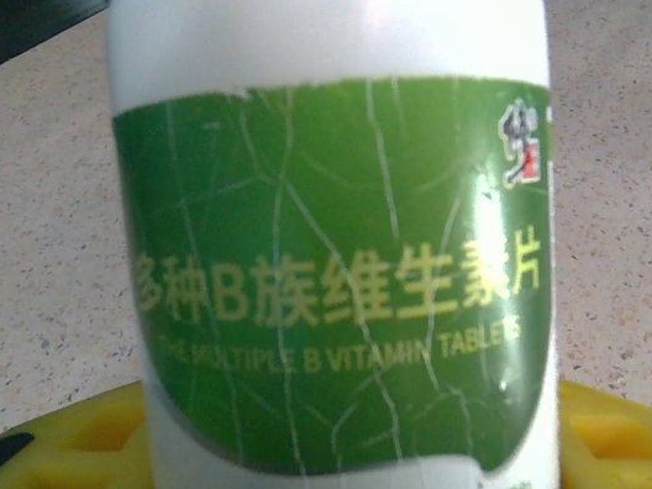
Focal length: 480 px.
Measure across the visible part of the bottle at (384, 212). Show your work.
Actual span ≈ 4.8 cm
Edge pixels: (126, 218), (549, 209)
Span in pixels = √((549 − 126)² + (218 − 209)²) = 423 px
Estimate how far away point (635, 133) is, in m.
0.278
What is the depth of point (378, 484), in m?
0.048
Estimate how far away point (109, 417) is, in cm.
7.0
